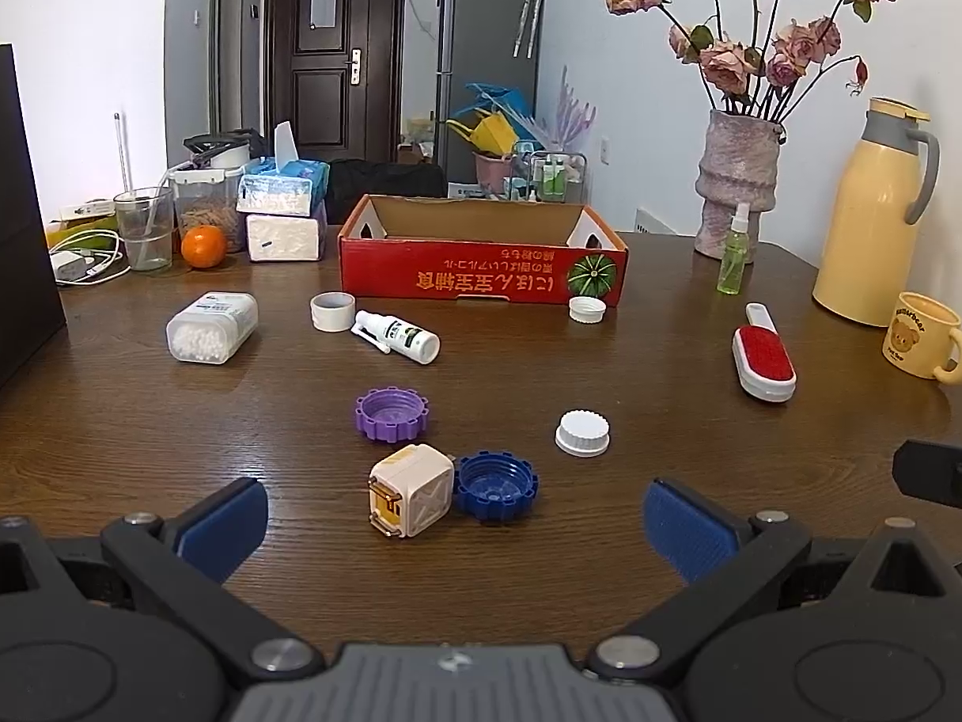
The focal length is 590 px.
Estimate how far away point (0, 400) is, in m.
0.425
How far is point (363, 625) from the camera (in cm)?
27.9
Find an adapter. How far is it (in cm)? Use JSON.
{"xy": [70, 267], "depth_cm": 67.0}
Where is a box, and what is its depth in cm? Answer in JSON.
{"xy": [483, 276], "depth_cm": 65.6}
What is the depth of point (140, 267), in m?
0.710
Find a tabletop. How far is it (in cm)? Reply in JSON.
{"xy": [64, 442], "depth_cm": 38.7}
